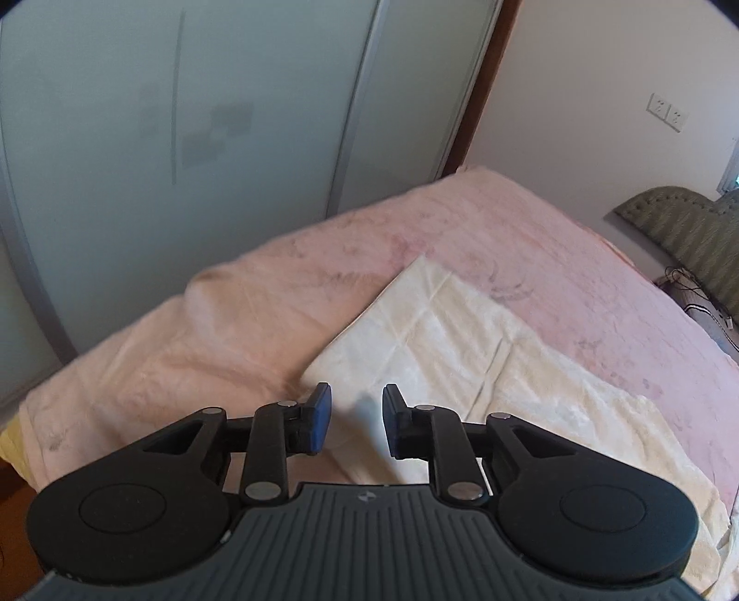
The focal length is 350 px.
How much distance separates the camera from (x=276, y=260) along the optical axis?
11.97 inches

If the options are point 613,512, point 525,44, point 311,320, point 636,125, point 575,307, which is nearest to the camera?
point 613,512

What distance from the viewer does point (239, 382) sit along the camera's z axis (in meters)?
0.211

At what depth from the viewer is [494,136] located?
1335 millimetres

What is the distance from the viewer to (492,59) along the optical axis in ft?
3.684

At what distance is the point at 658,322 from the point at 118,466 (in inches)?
28.91

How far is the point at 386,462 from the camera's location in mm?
190

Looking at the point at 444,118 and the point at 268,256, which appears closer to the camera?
the point at 268,256

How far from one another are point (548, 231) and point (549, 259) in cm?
9.9

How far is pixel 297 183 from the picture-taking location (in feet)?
2.502

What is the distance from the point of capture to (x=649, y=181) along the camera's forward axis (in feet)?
3.202

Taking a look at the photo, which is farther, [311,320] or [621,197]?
[621,197]

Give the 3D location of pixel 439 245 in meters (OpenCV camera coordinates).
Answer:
(0.081, -0.076, 0.388)

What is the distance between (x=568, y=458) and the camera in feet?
0.213

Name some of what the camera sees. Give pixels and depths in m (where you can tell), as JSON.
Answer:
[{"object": "plush pink blanket", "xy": [231, 333], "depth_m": 0.232}, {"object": "headboard", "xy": [683, 222]}]

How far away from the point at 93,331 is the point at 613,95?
181.4 centimetres

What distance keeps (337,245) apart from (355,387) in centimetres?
16.7

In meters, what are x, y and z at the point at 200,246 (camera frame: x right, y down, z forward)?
(-0.342, -0.132, 0.628)
